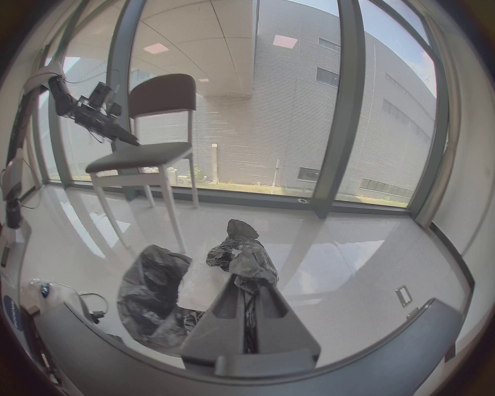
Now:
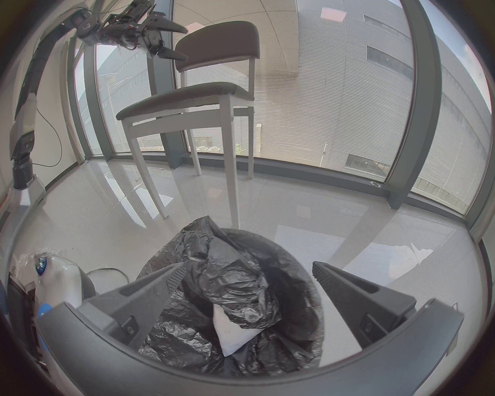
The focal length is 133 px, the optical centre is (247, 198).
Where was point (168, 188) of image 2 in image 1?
[127, 220]
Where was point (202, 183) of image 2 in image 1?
[156, 214]
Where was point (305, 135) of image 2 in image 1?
[240, 168]
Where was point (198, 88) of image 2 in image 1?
[143, 163]
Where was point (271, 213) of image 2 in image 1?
[211, 236]
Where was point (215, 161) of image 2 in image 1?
hidden
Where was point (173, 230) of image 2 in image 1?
[135, 257]
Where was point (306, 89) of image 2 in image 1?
[238, 130]
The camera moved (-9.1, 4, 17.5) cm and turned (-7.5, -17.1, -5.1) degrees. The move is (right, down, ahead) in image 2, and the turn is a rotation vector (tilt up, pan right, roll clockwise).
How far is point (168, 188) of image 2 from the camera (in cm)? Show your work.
Same point in image 1: (127, 220)
Lens distortion: too large to triangulate
Estimated depth ≈ 70.3 cm
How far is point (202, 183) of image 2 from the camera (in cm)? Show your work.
Same point in image 1: (156, 214)
Lens distortion: too large to triangulate
Estimated depth ≈ 73.2 cm
